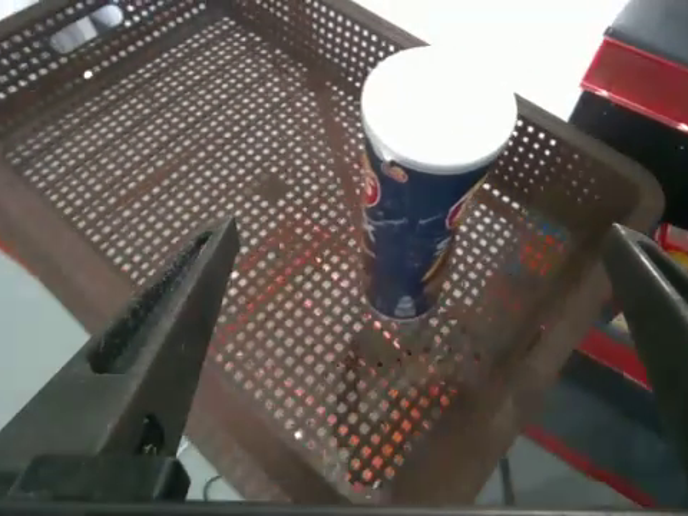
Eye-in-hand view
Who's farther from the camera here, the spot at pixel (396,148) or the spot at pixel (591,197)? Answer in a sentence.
It would be the spot at pixel (591,197).
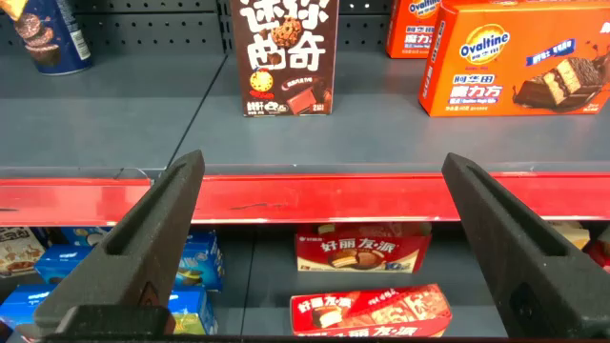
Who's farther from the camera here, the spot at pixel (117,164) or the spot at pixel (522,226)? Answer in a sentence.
It would be the spot at pixel (117,164).
